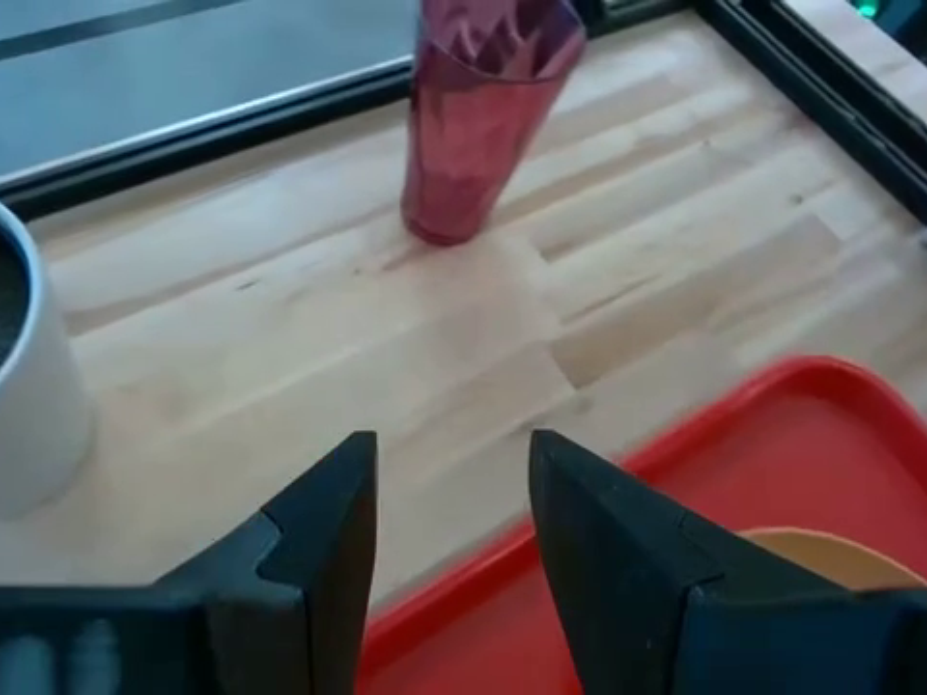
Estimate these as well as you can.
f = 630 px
Q1. How far does the cup at pixel (501, 49) lie from the point of view of this shot?
A1. ~14.0 in.

Q2. So is the cup at pixel (501, 49) left of the fingers, or right of them?
A2. Right.

Q3. camera image wise should i go up or down to be aiming at the cup at pixel (501, 49)
A3. Up.

